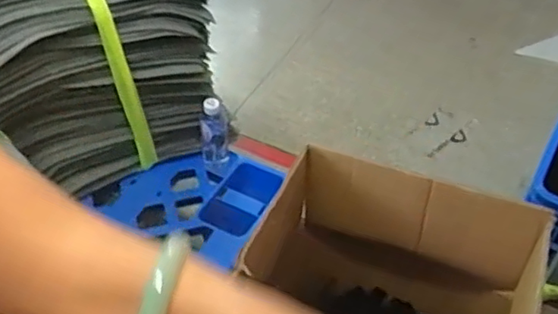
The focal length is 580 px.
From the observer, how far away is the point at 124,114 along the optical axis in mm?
1119

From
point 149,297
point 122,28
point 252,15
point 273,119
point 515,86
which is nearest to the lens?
point 149,297

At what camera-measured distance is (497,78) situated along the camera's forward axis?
184.4cm

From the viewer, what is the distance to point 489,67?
186.0 cm

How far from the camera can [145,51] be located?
3.516 feet

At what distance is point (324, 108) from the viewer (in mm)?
1659

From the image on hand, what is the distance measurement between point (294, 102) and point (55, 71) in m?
0.78

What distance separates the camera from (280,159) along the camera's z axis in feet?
4.68

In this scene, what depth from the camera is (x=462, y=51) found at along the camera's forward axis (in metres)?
1.90

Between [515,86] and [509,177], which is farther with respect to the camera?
[515,86]

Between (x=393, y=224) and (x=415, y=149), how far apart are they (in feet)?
2.38

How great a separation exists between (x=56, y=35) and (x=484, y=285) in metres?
0.81

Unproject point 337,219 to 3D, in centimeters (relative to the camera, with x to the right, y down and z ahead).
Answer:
(9.0, 9.6, 88.7)

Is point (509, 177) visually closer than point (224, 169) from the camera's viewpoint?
No

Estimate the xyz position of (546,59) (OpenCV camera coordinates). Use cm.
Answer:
(85.1, -31.0, 184.0)

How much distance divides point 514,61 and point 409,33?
1.185 ft

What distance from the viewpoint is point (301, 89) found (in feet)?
5.65

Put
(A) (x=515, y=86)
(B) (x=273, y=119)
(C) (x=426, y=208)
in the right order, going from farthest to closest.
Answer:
(A) (x=515, y=86) > (B) (x=273, y=119) > (C) (x=426, y=208)

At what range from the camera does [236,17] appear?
6.595 feet

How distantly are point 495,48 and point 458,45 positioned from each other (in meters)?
0.12

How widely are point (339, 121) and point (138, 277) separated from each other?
1345 millimetres

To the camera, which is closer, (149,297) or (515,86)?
(149,297)

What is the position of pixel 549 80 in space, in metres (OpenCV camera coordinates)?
(0.854, -0.241, 1.827)
